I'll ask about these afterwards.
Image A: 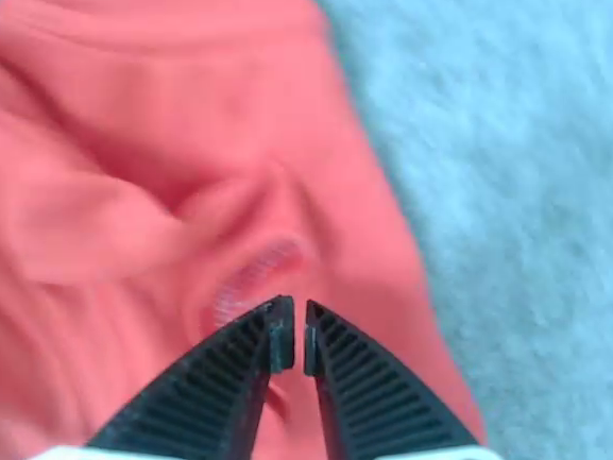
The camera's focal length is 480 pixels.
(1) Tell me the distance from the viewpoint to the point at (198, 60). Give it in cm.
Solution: ~13.6 cm
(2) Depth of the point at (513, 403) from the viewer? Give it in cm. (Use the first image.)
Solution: ~18.1 cm
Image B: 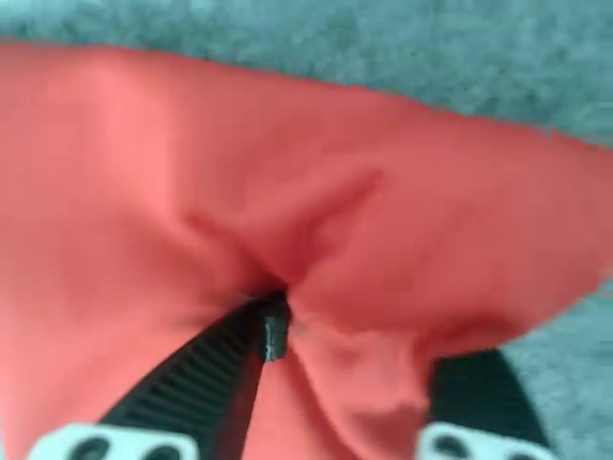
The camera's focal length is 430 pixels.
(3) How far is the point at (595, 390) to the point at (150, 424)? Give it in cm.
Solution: ~12.0 cm
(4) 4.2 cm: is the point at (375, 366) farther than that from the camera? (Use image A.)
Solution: yep
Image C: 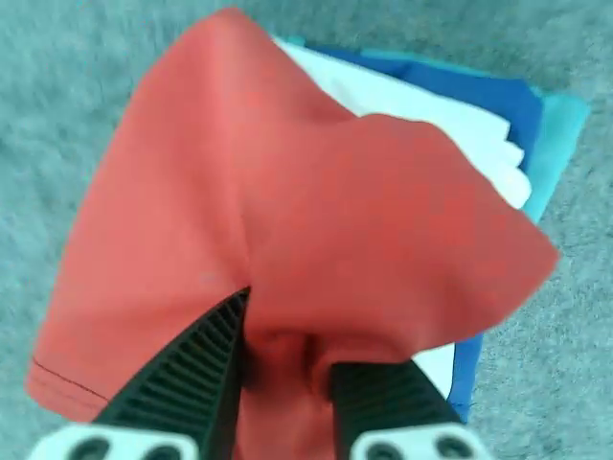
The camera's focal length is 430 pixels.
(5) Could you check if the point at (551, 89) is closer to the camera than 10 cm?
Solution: nope
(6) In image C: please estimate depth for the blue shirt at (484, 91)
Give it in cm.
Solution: ~18.4 cm
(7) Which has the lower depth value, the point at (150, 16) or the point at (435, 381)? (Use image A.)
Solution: the point at (150, 16)
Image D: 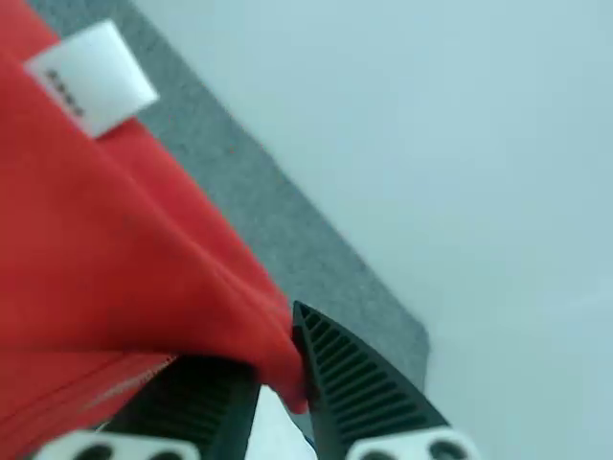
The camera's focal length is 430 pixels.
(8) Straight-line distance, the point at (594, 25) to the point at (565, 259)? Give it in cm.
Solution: ~31.3 cm
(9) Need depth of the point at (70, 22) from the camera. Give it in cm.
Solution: ~38.6 cm
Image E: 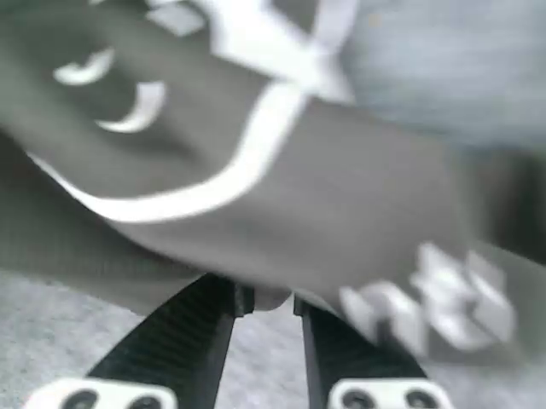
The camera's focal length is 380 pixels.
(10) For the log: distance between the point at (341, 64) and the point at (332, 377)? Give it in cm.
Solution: ~8.2 cm
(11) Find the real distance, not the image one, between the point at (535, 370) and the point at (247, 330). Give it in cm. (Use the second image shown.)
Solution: ~8.3 cm
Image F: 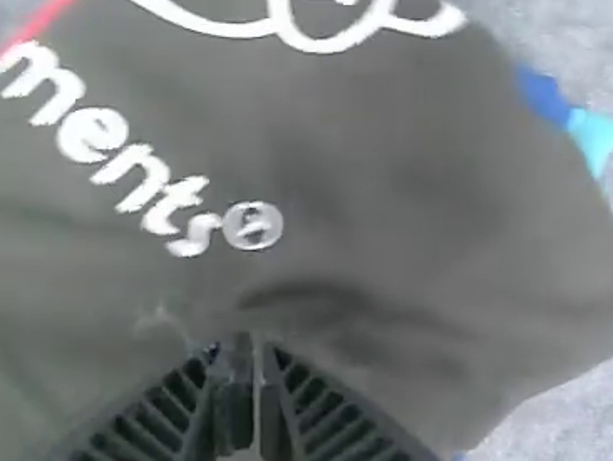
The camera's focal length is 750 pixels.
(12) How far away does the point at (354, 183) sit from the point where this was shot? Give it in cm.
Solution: ~19.7 cm
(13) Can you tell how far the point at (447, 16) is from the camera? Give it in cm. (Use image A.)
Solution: ~14.6 cm
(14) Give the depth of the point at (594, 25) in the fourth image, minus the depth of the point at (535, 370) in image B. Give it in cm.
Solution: 28.3 cm
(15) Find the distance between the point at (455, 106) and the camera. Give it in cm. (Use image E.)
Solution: ~11.5 cm
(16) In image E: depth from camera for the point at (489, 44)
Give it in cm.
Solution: ~10.7 cm
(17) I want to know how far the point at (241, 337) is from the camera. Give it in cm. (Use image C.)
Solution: ~11.4 cm
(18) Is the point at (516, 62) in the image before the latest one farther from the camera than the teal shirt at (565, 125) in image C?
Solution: nope
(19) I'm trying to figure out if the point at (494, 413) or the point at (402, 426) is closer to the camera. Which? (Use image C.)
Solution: the point at (402, 426)
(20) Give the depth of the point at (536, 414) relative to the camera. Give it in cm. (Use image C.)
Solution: ~26.4 cm
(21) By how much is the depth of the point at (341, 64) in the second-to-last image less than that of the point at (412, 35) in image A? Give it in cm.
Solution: 3.7 cm
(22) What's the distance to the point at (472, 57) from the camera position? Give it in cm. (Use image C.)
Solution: ~21.5 cm
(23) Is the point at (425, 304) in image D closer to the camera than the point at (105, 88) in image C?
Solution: nope
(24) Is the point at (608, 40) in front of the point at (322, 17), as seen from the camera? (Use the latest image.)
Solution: nope
